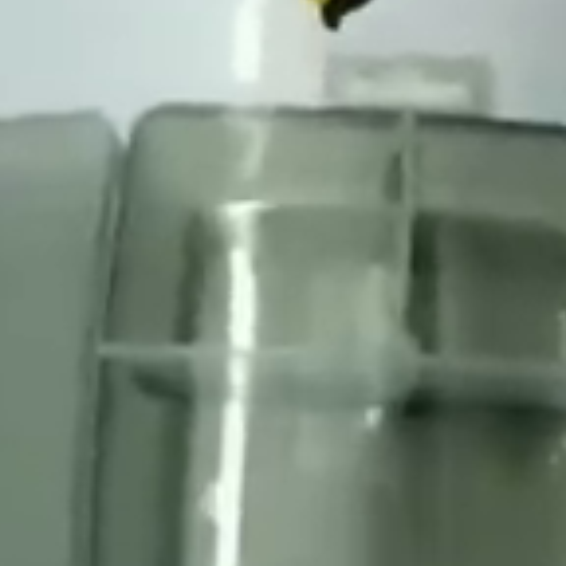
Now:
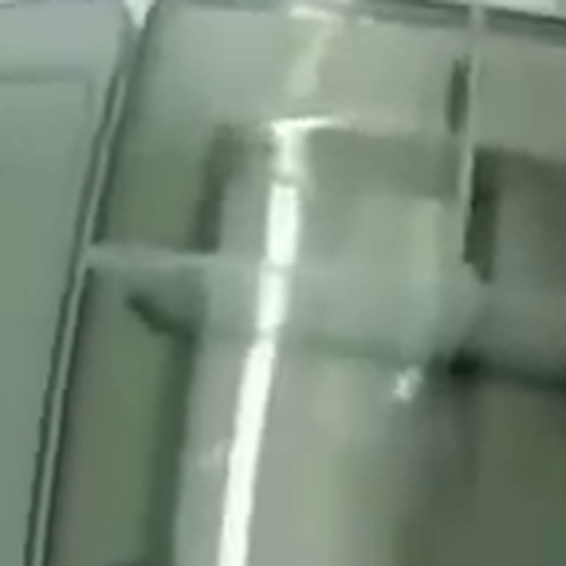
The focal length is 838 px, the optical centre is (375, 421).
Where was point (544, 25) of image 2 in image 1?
[466, 123]
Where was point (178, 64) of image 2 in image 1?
[159, 165]
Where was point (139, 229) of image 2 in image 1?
[138, 317]
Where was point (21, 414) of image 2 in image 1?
[46, 474]
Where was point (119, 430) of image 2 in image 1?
[135, 483]
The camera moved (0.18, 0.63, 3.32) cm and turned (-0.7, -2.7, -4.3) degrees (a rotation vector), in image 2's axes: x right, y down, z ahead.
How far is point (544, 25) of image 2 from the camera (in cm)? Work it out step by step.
In image 1: (466, 123)
Lens distortion: too large to triangulate
Depth ≈ 13.4 cm
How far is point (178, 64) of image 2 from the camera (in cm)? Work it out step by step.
In image 1: (159, 165)
Lens distortion: too large to triangulate
Depth ≈ 14.4 cm
